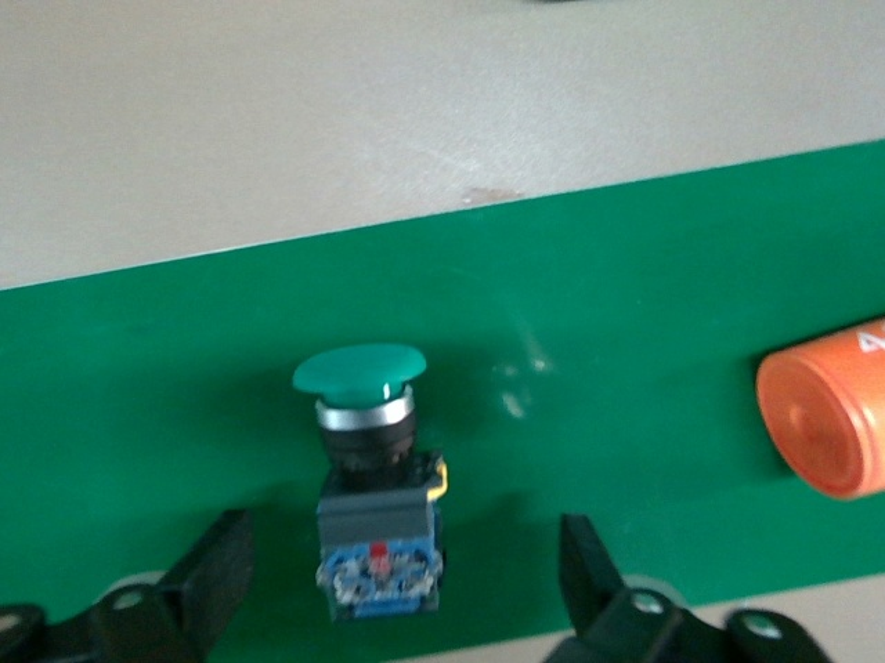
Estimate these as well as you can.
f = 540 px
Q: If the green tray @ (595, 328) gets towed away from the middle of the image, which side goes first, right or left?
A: right
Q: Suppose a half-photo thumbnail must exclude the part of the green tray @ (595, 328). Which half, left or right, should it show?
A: left
